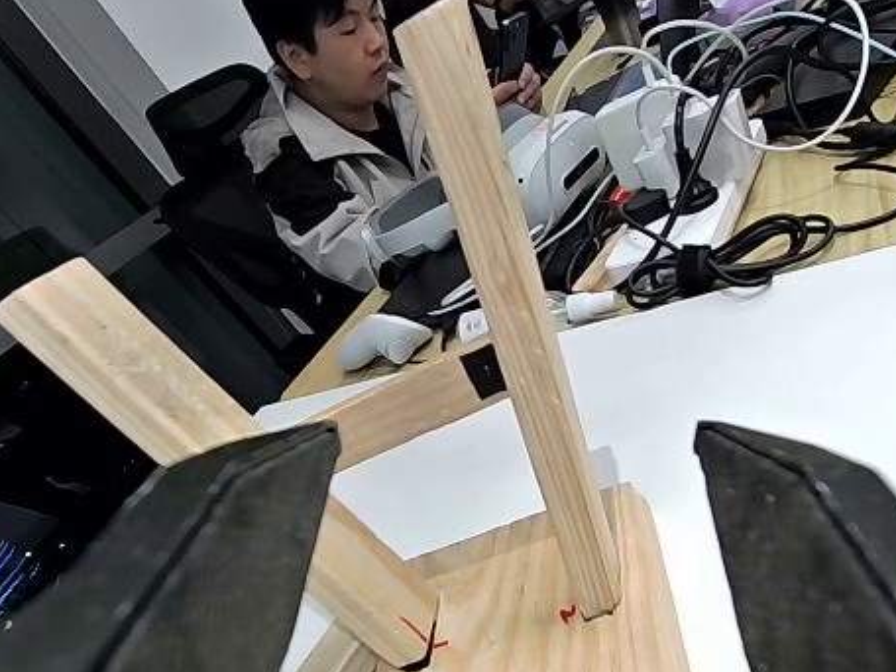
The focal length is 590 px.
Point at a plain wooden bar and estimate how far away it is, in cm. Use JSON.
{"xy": [439, 46], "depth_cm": 16.1}
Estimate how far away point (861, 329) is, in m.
0.323
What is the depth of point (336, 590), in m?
0.252
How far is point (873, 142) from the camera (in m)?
0.463
